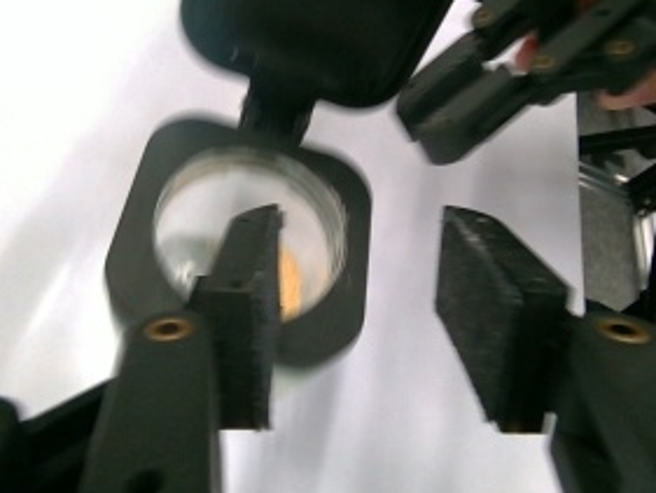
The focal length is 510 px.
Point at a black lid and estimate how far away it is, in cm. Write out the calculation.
Position in the image: (316, 24)
Edges: (187, 33), (433, 33)
Size in the image = 433 - 187 = 246 px
Physical size ≈ 7.4 cm
Distance = focal length * physical size / size in the image = 510 * 7.4 / 246 = 15.3 cm
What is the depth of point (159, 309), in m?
0.13
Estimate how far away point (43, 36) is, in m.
0.26
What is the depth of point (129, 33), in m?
0.28
